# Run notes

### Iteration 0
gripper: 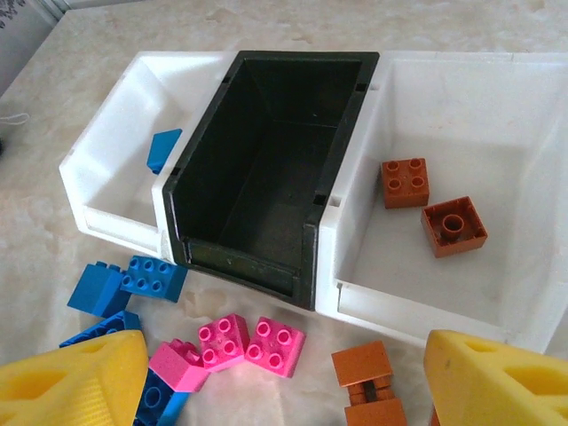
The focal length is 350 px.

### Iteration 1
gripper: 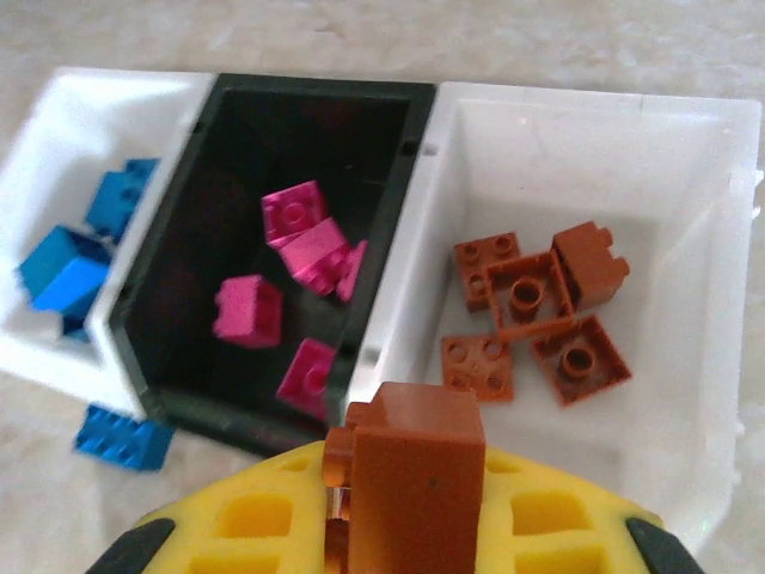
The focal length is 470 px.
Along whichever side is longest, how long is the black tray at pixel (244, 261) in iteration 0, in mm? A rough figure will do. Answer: around 183 mm
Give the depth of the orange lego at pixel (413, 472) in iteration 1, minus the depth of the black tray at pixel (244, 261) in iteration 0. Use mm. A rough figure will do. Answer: -184 mm
